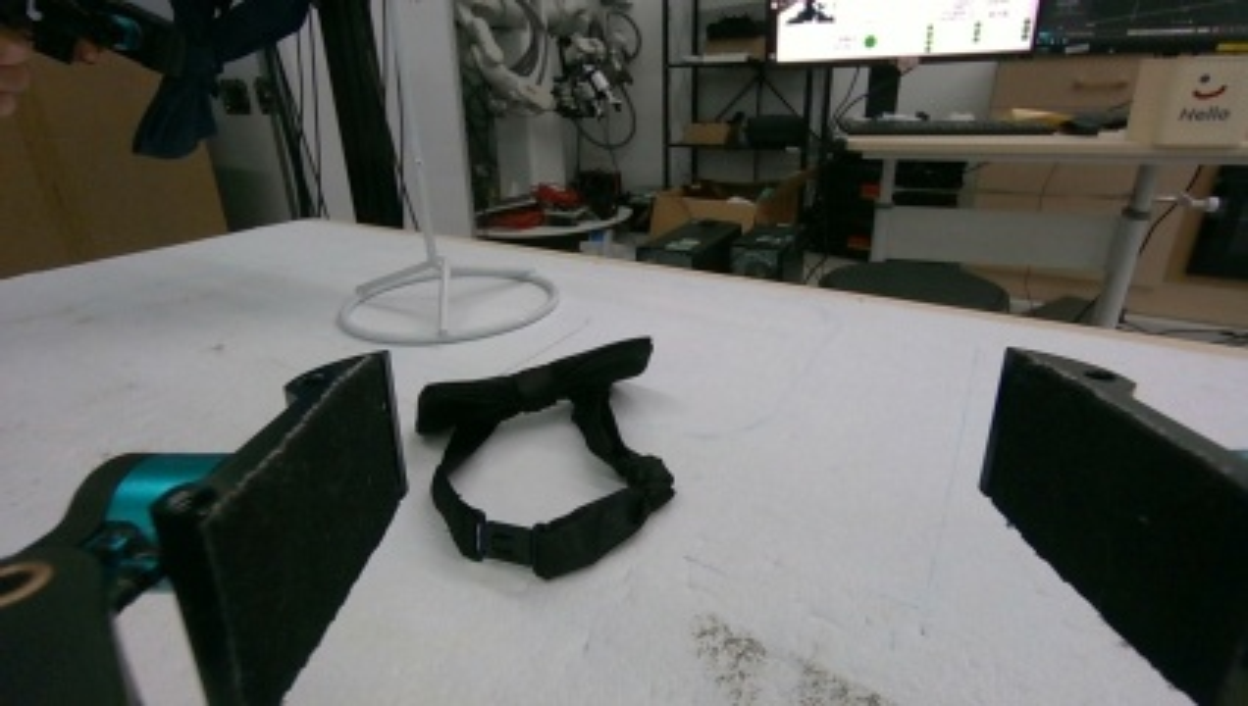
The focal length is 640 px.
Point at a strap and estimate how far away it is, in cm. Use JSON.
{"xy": [560, 545], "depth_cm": 18.4}
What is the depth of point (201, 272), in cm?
50.9
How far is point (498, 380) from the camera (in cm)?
25.6
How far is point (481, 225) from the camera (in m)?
3.090
